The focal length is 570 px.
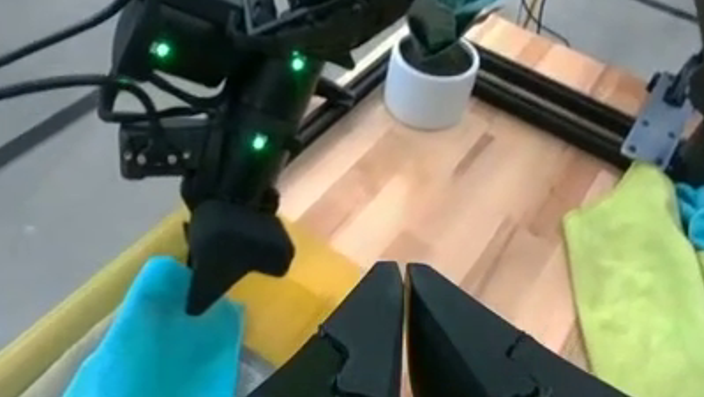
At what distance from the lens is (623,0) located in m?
2.633

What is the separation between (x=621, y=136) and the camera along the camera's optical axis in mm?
662

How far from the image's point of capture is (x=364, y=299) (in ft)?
0.288

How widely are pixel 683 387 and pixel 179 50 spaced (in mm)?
470

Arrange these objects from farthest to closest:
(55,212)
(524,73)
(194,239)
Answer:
(55,212)
(524,73)
(194,239)

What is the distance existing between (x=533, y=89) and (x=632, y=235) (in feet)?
0.753

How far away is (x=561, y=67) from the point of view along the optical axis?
0.754m

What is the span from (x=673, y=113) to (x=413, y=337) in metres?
0.706

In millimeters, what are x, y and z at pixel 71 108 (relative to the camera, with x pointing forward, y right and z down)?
(1814, -899, -288)

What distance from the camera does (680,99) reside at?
0.693 m

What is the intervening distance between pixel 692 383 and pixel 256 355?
36.0cm

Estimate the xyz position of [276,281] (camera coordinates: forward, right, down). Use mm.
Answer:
(510, -68, 74)

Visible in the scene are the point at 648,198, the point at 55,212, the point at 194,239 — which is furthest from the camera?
the point at 55,212

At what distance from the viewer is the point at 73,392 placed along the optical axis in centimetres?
37.9

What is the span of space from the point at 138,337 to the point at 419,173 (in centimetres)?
32.9

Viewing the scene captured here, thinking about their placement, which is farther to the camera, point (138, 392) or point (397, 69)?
point (397, 69)

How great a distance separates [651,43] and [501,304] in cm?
235.4

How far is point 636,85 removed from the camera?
0.742m

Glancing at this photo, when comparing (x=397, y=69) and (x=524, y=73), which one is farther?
(x=524, y=73)

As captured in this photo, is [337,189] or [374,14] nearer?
[374,14]

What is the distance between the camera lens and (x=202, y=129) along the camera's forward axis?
1.207 feet

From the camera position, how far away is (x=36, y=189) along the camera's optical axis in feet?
5.223

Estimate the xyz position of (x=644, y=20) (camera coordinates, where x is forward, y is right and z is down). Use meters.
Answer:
(2.535, 1.315, -0.800)
